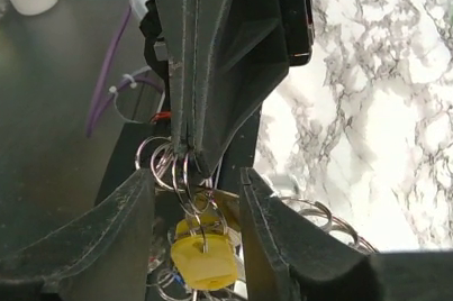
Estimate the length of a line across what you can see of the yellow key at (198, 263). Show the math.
True span ~ 2.2 cm
Edges: (177, 269), (234, 255)
Span in the image = sqrt((234 - 177)**2 + (269 - 255)**2) = 59 px
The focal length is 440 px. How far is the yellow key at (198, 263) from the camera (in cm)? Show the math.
Depth = focal length * true span / span in the image = 440 * 2.2 / 59 = 16.4 cm
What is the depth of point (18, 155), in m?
0.53
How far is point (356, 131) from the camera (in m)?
0.49
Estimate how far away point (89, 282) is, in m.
0.07
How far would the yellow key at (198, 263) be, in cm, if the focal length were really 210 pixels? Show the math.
Depth = focal length * true span / span in the image = 210 * 2.2 / 59 = 7.8 cm
